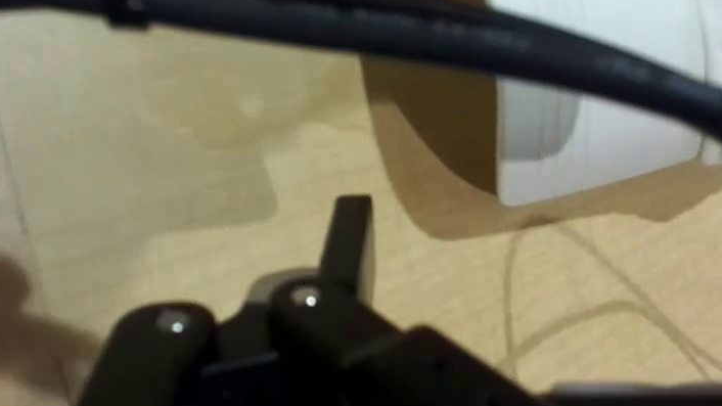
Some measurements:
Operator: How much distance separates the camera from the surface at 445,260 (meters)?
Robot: Depth: 0.214 meters.
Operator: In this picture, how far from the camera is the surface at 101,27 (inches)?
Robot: It's about 6.6 inches away.
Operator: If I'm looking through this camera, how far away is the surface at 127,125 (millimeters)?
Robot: About 169 millimeters.
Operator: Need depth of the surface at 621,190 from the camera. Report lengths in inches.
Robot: 10.5 inches or so.
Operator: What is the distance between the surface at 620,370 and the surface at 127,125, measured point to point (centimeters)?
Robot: The distance is about 17.6 centimeters.
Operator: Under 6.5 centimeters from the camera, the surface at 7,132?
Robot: Nope
